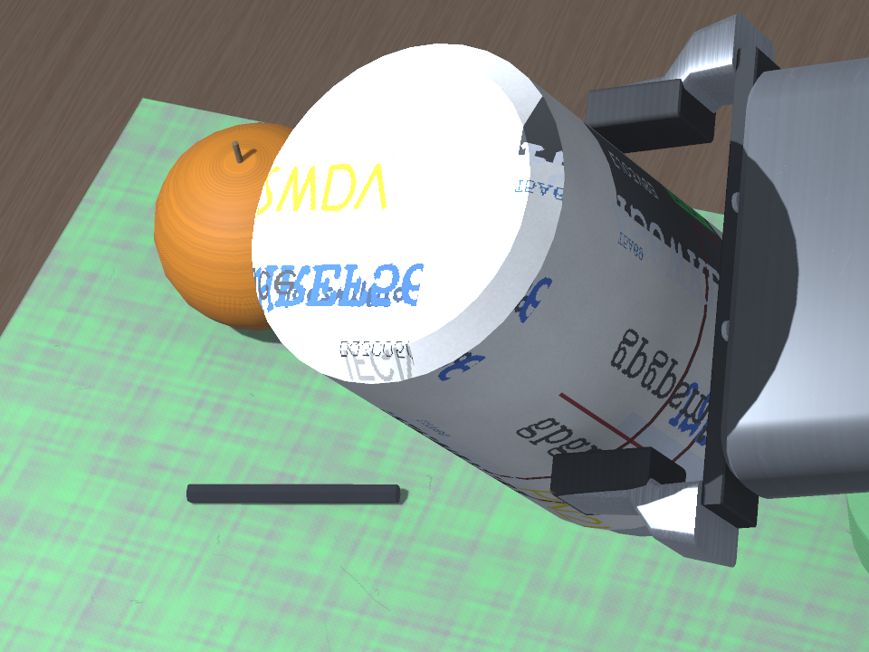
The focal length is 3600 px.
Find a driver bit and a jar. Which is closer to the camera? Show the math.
Driver bit: at (293, 493), depth ≈ 136.8 cm
Jar: at (490, 272), depth ≈ 85.1 cm
Depths: 85.1 < 136.8
Answer: jar
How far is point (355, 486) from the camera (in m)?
1.365
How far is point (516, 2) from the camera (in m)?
2.591
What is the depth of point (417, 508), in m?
1.362
